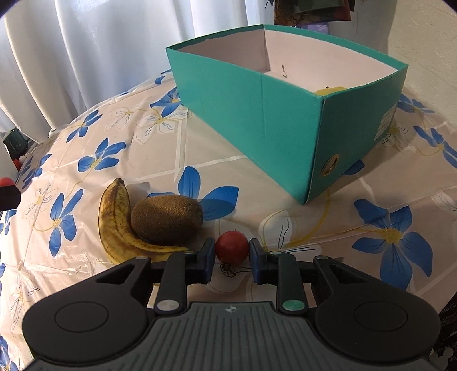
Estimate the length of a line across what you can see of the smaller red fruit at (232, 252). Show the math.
Actual size ≈ 2.4 cm
Endpoints: (232, 230), (232, 265)
Size in pixels = 265 − 230 = 35 px
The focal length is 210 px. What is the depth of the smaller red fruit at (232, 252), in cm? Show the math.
Distance from the camera = focal length × actual size / size in pixels = 210 × 2.4 / 35 = 14.4 cm
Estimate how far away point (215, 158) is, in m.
0.25
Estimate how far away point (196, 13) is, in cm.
40.1
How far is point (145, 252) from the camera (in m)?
0.15
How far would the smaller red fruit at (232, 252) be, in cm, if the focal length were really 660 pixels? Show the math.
Distance from the camera = focal length × actual size / size in pixels = 660 × 2.4 / 35 = 45.3 cm
